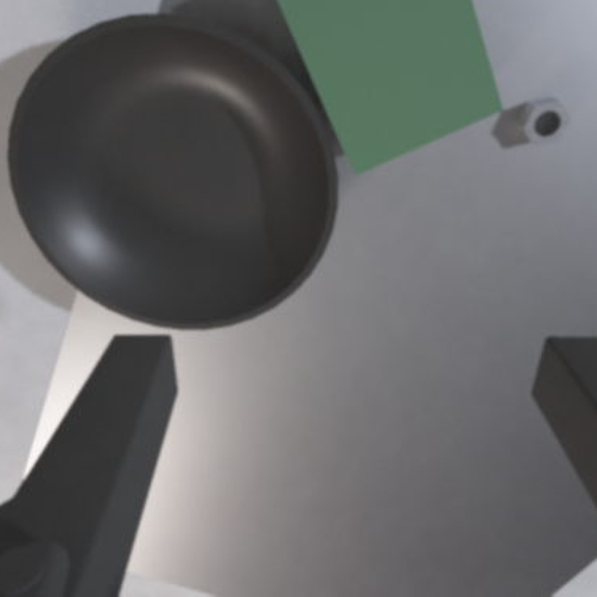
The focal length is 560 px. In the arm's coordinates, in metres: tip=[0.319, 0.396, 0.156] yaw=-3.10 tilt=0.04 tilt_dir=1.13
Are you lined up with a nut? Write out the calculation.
Nut: at (553, 128)
Spot straight below the gripper: (333, 169)
Gap right in the image ≈ 0.072 m
Gap up in the image ≈ 0.008 m
Image right, in the arm's axes = (cos(yaw), sin(yaw)) = (cos(-3.10), sin(-3.10)) = (-0.999, -0.042)
Image up, in the arm's axes = (-sin(yaw), cos(yaw)) = (0.042, -0.999)
Move = gap right × image right + gap up × image up = 0.072 × (-0.999, -0.042) + 0.008 × (0.042, -0.999) = (-0.072, -0.011) m
Goal = tip + move = (0.319, 0.396) + (-0.072, -0.011) = (0.247, 0.385) m
Length of the move = √((-0.072)² + (-0.011)²) = 0.073 m
Lined up (within 0.02 m)? 0.073 ≥ 0.02, so no
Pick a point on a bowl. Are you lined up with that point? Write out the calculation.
Bowl: at (172, 171)
Spot straight below the gripper: (333, 169)
Gap right in the image ≈ -0.054 m
Gap up in the image ≈ -0.007 m
Image right, in the arm's axes = (cos(yaw), sin(yaw)) = (cos(-3.10), sin(-3.10)) = (-0.999, -0.042)
Image up, in the arm's axes = (-sin(yaw), cos(yaw)) = (0.042, -0.999)
Move = gap right × image right + gap up × image up = -0.054 × (-0.999, -0.042) + (-0.007) × (0.042, -0.999) = (0.054, 0.009) m
Goal = tip + move = (0.319, 0.396) + (0.054, 0.009) = (0.373, 0.405) m
Length of the move = √(0.054² + 0.009²) = 0.055 m
Lined up (within 0.02 m)? 0.055 ≥ 0.02, so no
